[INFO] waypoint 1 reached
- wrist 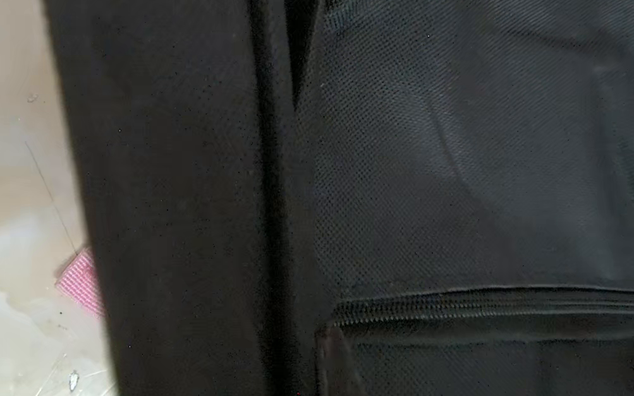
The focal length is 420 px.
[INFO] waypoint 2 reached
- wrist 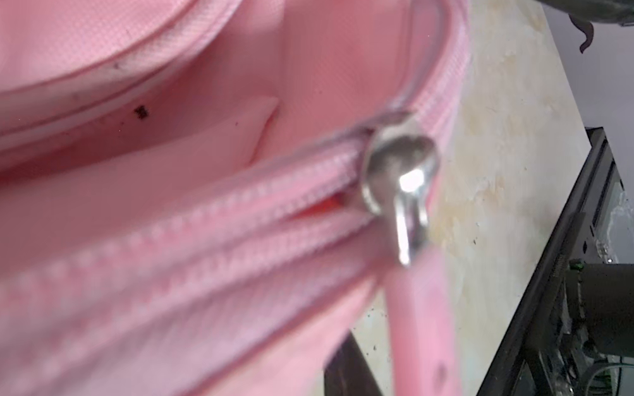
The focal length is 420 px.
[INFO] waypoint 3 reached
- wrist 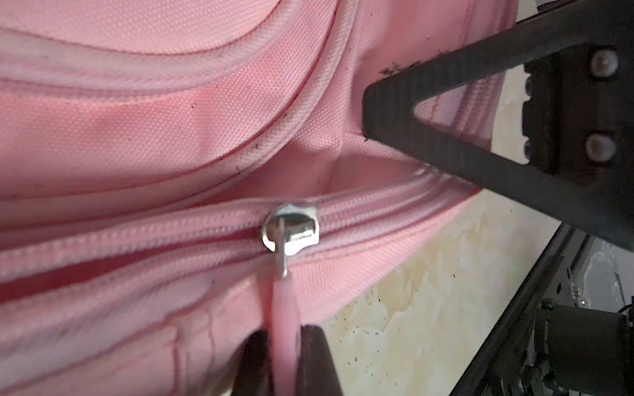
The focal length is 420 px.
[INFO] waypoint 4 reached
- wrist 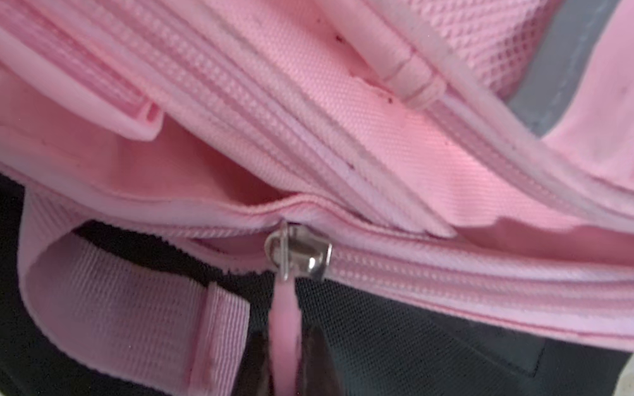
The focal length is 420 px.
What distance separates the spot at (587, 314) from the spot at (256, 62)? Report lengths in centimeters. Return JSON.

{"answer_cm": 8.0}

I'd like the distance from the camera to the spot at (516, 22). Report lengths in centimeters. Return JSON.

{"answer_cm": 7.5}

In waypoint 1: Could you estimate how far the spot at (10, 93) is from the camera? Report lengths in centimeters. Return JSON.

{"answer_cm": 14.4}

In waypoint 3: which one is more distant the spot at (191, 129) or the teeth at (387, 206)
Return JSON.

{"answer": "teeth at (387, 206)"}

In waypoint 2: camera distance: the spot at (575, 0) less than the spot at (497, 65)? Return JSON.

{"answer": true}

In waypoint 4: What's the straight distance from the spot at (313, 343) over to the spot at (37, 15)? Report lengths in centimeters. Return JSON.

{"answer_cm": 7.7}

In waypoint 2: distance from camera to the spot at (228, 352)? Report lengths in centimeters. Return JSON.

{"answer_cm": 6.7}

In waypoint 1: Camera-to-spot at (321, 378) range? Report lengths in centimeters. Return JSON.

{"answer_cm": 7.9}

